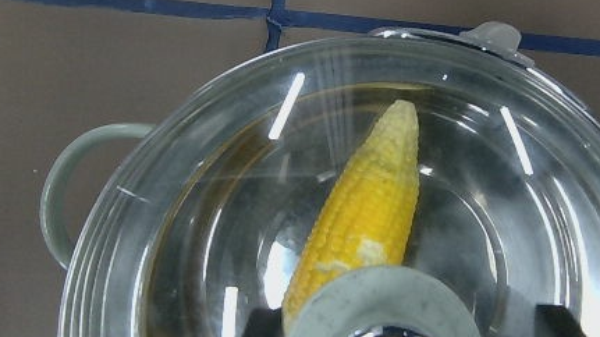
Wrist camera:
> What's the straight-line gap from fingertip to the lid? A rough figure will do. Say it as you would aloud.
twenty centimetres
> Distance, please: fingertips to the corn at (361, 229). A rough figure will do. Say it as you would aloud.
fourteen centimetres
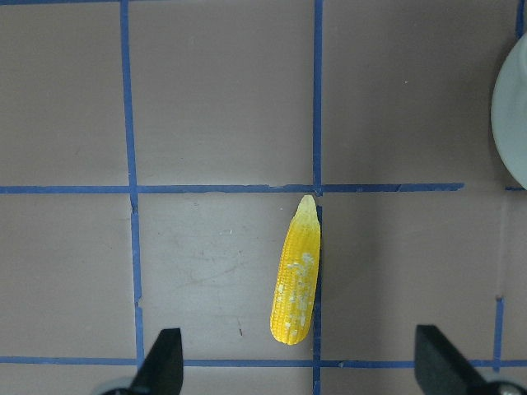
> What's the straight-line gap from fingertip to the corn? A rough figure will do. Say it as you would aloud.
thirty centimetres
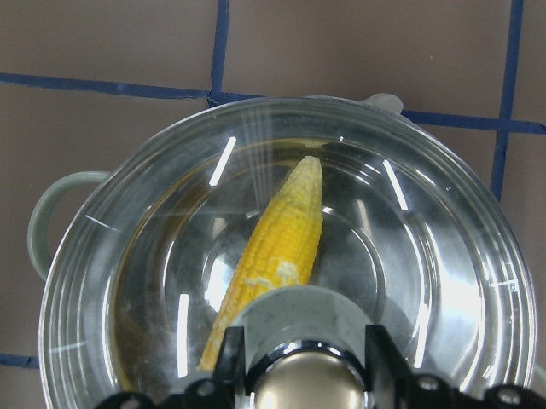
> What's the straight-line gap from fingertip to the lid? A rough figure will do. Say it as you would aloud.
fourteen centimetres
